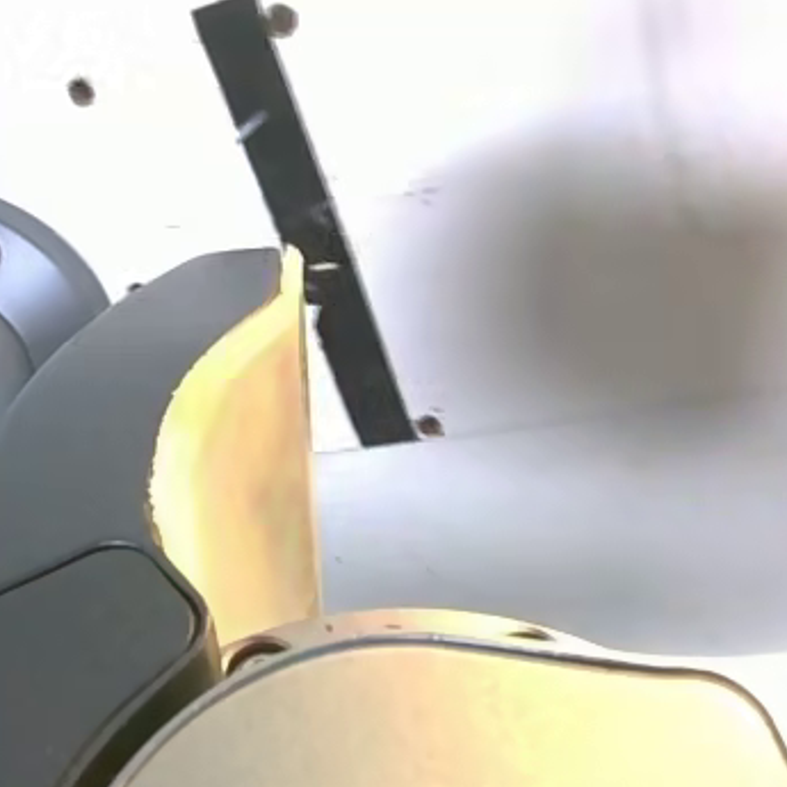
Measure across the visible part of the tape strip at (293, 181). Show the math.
Real span ~ 14.9 cm
Edge pixels: (223, 1), (394, 441)
Span in pixels = sqrt((394 - 223)**2 + (441 - 1)**2) = 472 px
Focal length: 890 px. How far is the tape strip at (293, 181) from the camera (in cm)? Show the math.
Distance from the camera = focal length * real span / span in pixels = 890 * 14.9 / 472 = 28.1 cm
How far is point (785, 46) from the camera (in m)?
0.213
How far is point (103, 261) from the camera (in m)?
0.290
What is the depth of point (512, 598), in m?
0.328
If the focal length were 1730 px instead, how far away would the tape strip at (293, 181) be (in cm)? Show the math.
Distance from the camera = focal length * real span / span in pixels = 1730 * 14.9 / 472 = 54.6 cm
